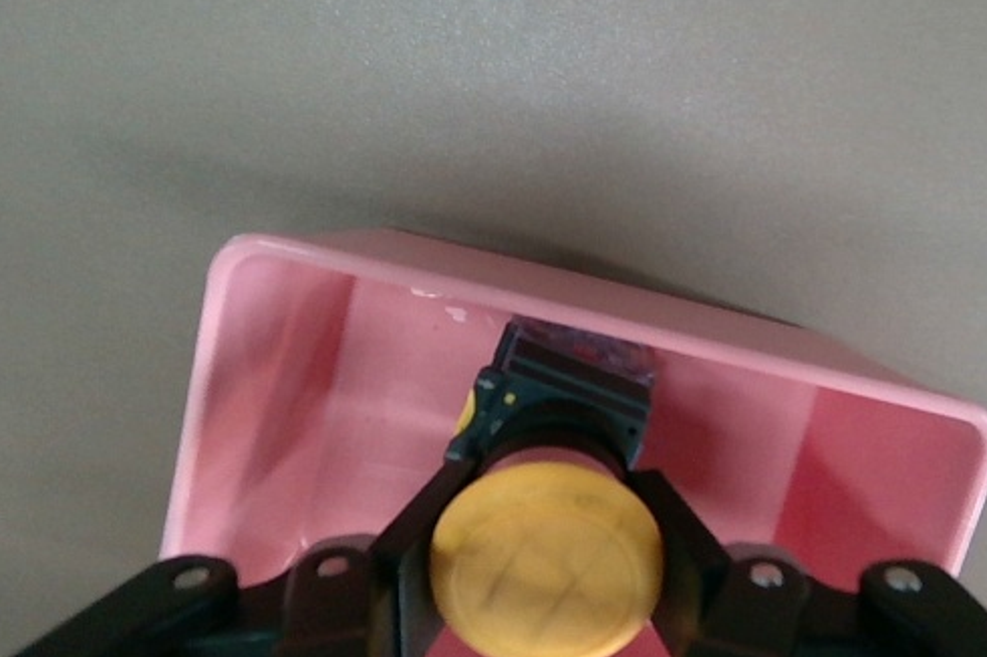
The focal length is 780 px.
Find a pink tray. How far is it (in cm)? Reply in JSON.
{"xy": [345, 341], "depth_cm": 20.0}
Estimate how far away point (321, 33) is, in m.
0.192
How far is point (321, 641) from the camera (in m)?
0.093
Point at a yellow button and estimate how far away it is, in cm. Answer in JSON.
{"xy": [546, 551], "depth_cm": 11.8}
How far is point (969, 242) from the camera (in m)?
0.209
